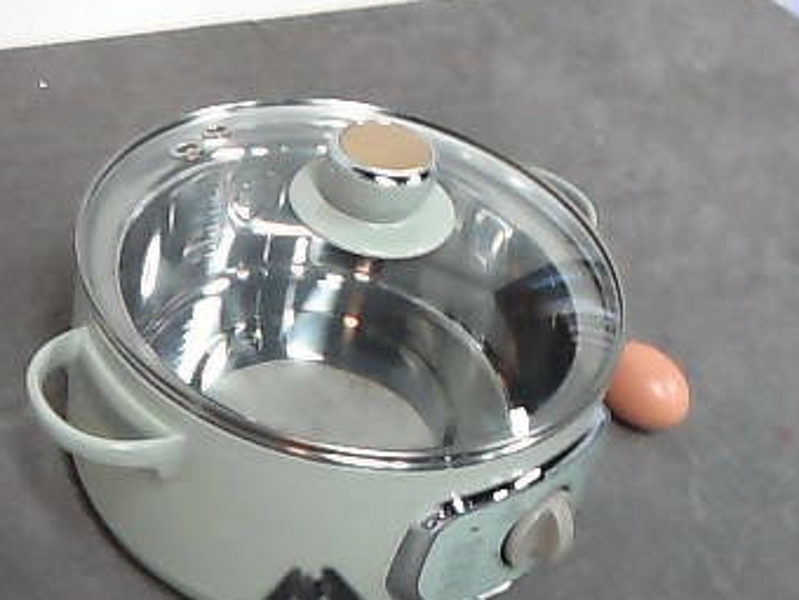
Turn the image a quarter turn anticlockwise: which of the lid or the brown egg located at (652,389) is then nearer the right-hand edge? the brown egg
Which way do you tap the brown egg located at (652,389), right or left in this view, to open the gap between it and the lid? right
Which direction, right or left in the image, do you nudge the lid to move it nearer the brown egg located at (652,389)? right
